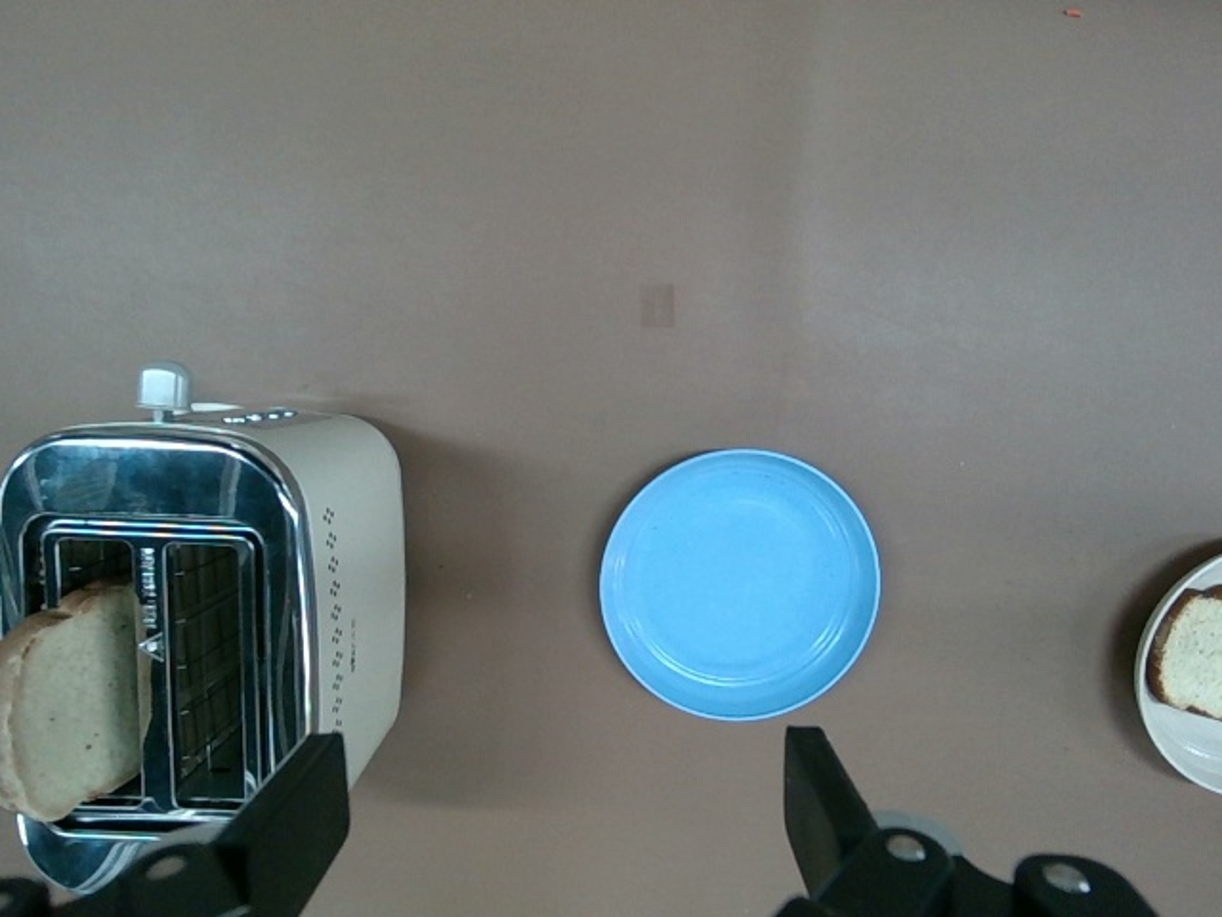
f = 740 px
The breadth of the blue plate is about 19.8 cm.
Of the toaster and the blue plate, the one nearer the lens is the toaster.
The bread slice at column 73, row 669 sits 34.8 cm from the camera.
